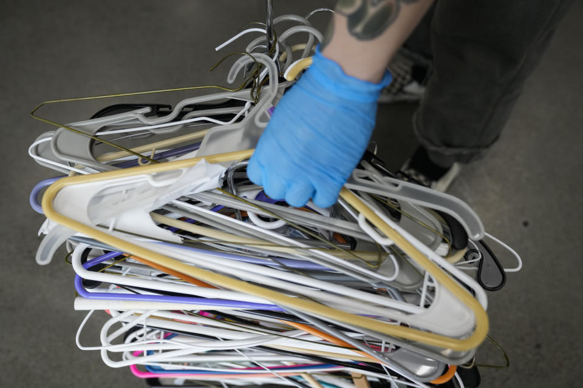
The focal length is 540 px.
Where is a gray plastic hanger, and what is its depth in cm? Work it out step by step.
Location: (419, 198)
Endpoints: (352, 174), (483, 226)
Size in the image = sqrt((483 - 352)^2 + (226 - 174)^2) = 141 px
Real size: about 12.3 cm
Distance = focal length * real size / size in the image = 540 * 12.3 / 141 = 47.1 cm
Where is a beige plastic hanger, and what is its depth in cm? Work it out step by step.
Location: (266, 292)
Endpoints: (48, 189), (485, 325)
Size in the image = sqrt((485 - 48)^2 + (325 - 189)^2) = 458 px
Real size: about 38.6 cm
Distance = focal length * real size / size in the image = 540 * 38.6 / 458 = 45.5 cm
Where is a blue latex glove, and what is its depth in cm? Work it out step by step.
Location: (316, 135)
Endpoints: (277, 197), (351, 77)
Size in the image = sqrt((351 - 277)^2 + (197 - 77)^2) = 141 px
Real size: about 12.3 cm
Distance = focal length * real size / size in the image = 540 * 12.3 / 141 = 47.1 cm
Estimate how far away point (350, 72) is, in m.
0.46
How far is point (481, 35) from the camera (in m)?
0.70
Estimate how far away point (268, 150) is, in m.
0.46
